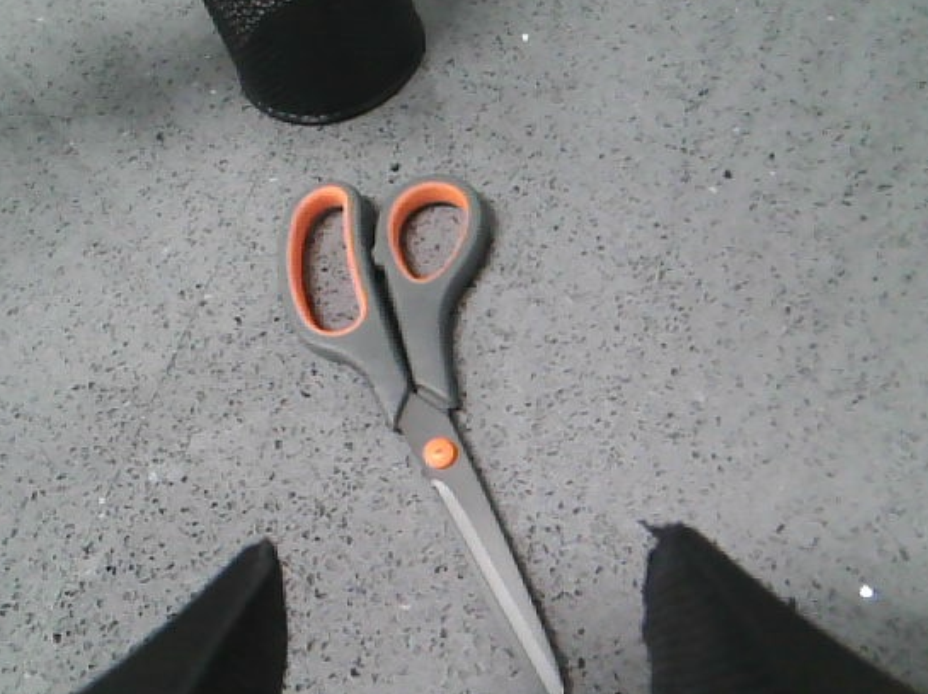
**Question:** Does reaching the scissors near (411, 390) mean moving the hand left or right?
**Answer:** Left for the scissors near (411, 390).

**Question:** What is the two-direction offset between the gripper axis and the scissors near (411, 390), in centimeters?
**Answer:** It's 1.7 centimeters to the left and 3.0 centimeters down in the gripper's frame.

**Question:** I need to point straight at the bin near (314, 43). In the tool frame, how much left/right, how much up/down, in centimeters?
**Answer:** The in-plane displacement from the gripper axis to the bin near (314, 43) amounts to 5.8 centimeters to the left and 7.6 centimeters up.

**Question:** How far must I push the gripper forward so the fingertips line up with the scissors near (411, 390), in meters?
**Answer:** Estimated 0.153 meters.

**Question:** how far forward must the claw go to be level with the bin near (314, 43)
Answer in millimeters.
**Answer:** About 259 millimeters, forward only.

